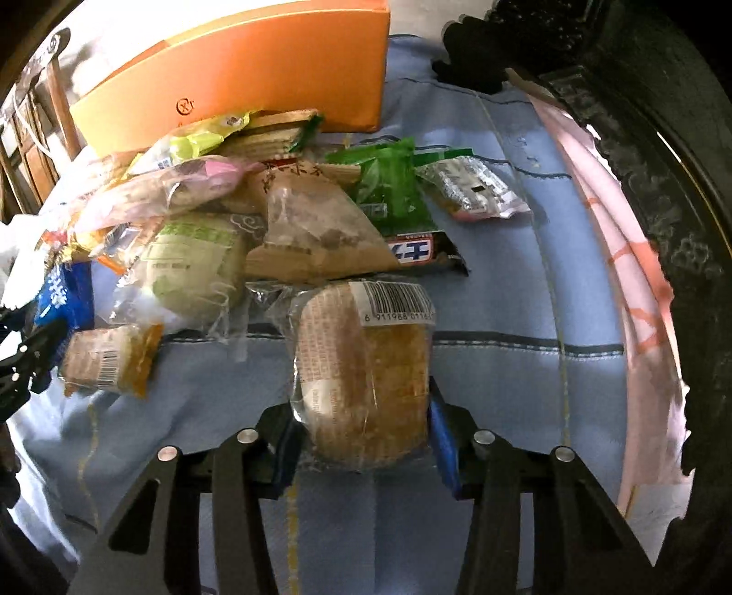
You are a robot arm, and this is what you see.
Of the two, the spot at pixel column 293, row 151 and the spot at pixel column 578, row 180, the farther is the spot at pixel column 578, row 180.
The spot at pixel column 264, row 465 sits 0.066 meters from the camera.
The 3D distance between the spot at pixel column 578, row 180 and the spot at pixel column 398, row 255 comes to 0.236 meters.
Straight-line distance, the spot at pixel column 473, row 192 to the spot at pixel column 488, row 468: 0.164 meters.
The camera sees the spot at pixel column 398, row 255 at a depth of 0.142 meters.
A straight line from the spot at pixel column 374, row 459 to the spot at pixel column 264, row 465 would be 0.038 meters long.
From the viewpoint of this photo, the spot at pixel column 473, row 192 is 0.166 meters away.
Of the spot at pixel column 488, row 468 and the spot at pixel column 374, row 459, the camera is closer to the spot at pixel column 488, row 468.
